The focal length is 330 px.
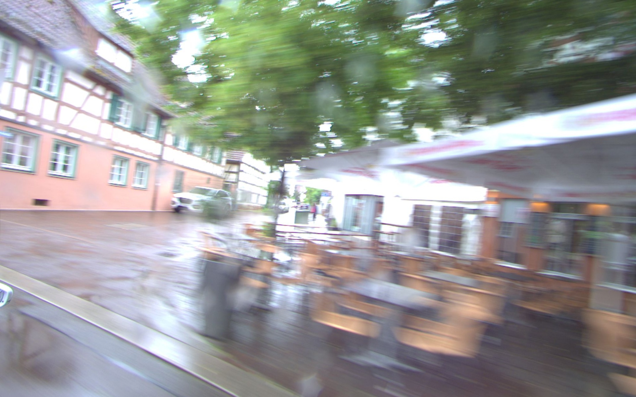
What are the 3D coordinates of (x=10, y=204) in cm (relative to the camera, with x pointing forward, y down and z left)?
(1047, -9, 989)

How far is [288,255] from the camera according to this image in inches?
381

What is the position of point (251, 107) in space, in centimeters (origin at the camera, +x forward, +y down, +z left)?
(338, -100, 71)

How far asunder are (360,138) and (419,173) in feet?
10.7

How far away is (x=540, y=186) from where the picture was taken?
662cm

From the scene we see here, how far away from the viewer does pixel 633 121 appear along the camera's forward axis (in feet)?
7.71

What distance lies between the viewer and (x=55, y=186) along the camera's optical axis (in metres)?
11.9

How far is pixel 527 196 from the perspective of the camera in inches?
255

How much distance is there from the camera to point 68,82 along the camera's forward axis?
39.4 feet

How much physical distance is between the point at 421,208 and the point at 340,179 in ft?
23.1

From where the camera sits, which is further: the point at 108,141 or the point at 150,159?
the point at 150,159

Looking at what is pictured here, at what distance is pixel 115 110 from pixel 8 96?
410 cm

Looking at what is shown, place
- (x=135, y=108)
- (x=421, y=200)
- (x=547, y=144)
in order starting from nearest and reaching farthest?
(x=547, y=144), (x=421, y=200), (x=135, y=108)

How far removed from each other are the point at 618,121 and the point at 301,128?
2.73m

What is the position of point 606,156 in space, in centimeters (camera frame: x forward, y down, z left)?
(495, -74, -434)

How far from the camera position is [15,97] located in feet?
34.1

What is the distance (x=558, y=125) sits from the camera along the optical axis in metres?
2.81

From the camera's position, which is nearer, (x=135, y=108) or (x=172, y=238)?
(x=172, y=238)

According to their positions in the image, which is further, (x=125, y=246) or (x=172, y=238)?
(x=172, y=238)

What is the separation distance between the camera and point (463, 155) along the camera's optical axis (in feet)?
12.0

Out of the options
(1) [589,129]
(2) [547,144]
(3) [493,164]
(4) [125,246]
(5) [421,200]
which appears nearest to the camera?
(1) [589,129]

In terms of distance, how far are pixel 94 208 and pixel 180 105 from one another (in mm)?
9801

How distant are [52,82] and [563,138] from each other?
57.5ft
